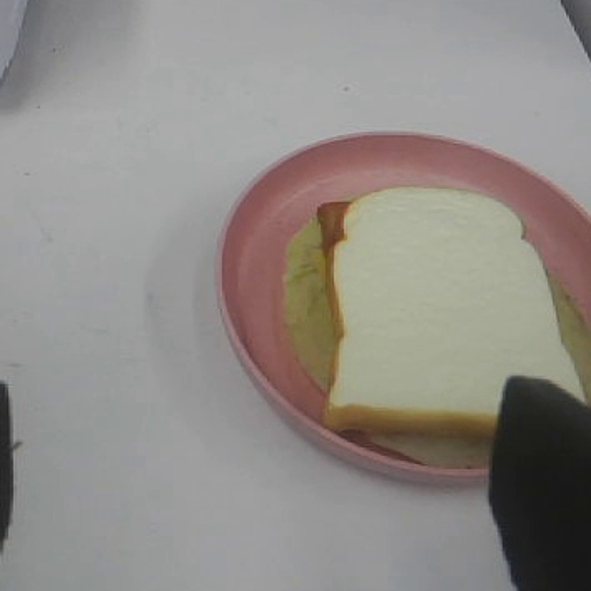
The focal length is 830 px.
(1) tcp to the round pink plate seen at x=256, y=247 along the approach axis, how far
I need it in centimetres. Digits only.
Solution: 31.2
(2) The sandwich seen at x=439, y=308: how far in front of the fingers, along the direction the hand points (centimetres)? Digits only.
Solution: 23.7
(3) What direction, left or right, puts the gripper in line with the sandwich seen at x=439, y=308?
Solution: right
